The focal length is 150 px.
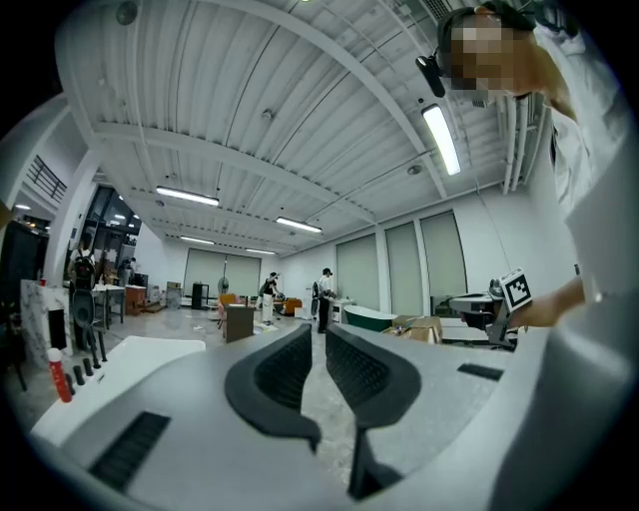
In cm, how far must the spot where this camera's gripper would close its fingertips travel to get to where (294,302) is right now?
614.7

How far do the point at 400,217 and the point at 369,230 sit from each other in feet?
3.136

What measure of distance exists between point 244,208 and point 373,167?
9.598 feet

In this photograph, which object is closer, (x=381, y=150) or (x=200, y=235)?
(x=381, y=150)

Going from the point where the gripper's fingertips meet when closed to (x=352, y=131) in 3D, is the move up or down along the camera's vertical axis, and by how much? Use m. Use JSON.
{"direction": "up", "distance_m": 1.560}

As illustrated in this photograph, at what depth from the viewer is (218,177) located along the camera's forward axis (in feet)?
7.228

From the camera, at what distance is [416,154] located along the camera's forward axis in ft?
5.755

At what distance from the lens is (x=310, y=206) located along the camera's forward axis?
3359 millimetres

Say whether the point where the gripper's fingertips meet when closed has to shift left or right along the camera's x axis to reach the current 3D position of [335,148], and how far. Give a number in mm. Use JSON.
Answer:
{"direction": "right", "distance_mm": 248}

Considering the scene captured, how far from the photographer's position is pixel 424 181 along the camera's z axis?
7.516 ft

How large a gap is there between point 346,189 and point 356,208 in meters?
0.681

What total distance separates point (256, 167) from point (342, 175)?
139.4 cm

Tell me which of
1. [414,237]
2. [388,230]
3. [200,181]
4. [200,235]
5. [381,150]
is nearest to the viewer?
[381,150]

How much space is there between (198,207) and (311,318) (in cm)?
484.8

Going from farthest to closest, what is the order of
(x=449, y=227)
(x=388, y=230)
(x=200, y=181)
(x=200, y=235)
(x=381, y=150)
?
(x=200, y=235), (x=388, y=230), (x=449, y=227), (x=200, y=181), (x=381, y=150)

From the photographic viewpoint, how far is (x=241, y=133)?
1485 mm

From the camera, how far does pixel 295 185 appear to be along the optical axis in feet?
7.610

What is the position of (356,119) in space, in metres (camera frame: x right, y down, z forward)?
(0.458, -1.545, 1.371)

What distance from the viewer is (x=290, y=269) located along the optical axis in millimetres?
6704

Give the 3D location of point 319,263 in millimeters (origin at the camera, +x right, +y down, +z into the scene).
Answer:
(60, 436, 5640)

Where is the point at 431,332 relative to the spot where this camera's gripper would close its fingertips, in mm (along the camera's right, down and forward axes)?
(1323, 885, 1267)

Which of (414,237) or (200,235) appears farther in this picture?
(200,235)

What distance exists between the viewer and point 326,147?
5.926 feet

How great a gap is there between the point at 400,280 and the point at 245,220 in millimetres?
4210

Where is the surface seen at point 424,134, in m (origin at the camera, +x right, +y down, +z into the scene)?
(1.381, -1.525, 1.384)

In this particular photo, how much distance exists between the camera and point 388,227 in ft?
12.094

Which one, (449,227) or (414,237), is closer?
(449,227)
